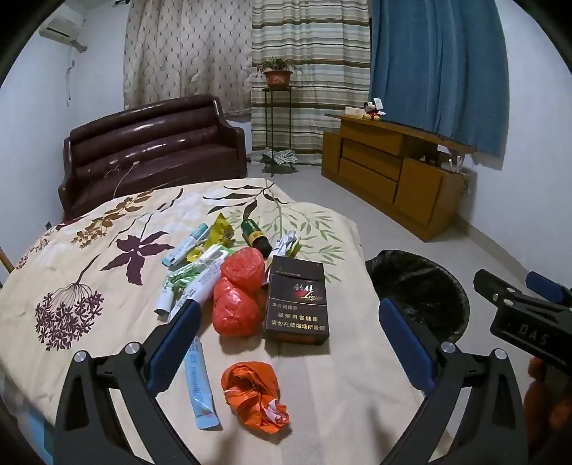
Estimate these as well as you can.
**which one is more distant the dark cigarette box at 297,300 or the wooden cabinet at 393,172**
The wooden cabinet.

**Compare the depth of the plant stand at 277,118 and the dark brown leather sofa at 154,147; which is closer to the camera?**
The dark brown leather sofa.

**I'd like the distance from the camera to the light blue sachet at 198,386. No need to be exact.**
14cm.

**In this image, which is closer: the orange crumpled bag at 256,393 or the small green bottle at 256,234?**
The orange crumpled bag.

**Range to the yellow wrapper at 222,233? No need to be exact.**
29cm.

